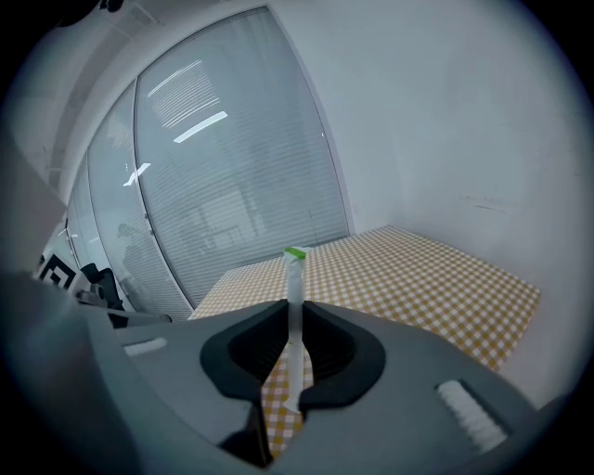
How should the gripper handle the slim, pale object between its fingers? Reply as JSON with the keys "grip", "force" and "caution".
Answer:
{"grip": "close the two fingers on opposite sides of its slim body", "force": "gentle", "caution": "keep it steady and avoid bending it or knocking it against the table"}
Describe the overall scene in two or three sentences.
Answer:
A gripper with dark fingers is in front of a table covered with a yellow and white checkered cloth. Behind the table are a plain pale wall and large glass panels with blinds. A slim, whitish object with a green tip stands upright between the gripper's fingers.
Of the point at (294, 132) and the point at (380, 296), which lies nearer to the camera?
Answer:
point at (380, 296)
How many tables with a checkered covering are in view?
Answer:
There is one table with a checkered covering.
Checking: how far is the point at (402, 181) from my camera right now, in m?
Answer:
0.447
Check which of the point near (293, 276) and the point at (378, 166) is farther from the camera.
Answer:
point at (378, 166)
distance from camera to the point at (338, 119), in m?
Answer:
0.468
